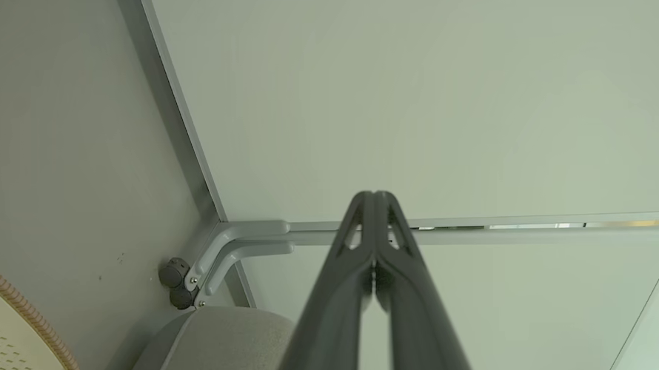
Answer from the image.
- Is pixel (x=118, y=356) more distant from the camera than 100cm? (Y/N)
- N
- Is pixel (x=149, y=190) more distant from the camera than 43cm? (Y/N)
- Y
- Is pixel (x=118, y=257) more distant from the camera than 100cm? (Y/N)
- N
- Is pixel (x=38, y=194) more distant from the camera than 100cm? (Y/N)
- N
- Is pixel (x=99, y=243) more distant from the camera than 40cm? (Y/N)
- Y
